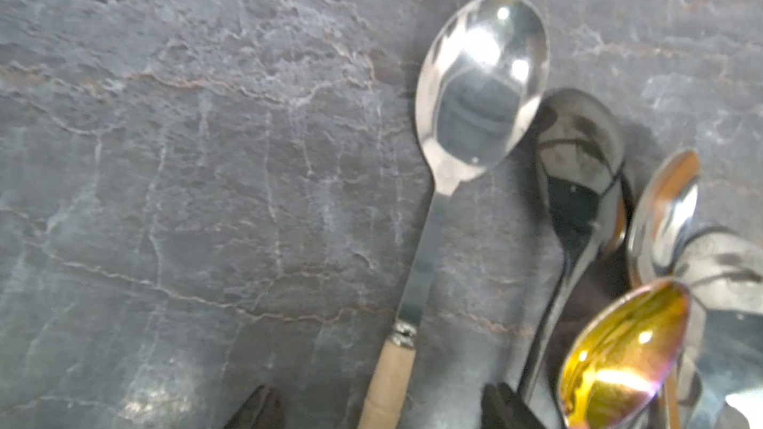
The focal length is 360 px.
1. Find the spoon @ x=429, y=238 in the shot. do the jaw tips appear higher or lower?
lower
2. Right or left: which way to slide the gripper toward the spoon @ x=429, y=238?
right
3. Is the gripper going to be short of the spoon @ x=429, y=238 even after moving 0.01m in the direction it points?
yes
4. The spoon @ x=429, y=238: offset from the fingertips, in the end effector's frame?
right by 0.015m, up by 0.028m and forward by 0.030m
